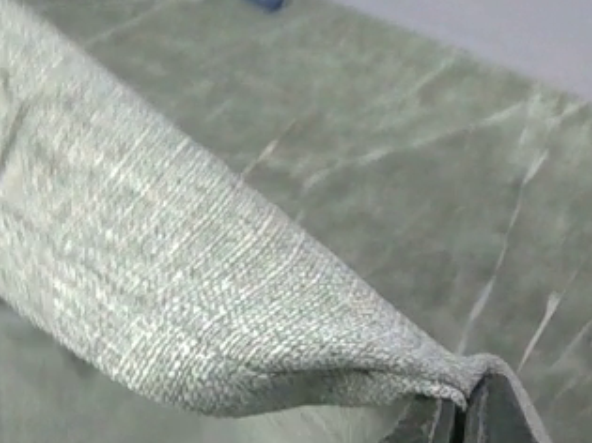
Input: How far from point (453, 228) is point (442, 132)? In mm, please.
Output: 83
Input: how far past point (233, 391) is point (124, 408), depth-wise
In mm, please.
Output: 325
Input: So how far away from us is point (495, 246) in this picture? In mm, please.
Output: 497
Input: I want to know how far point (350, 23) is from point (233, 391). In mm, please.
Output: 529
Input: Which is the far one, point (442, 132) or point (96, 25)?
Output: point (96, 25)
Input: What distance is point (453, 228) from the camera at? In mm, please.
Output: 510
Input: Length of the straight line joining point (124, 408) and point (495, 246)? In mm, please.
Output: 231
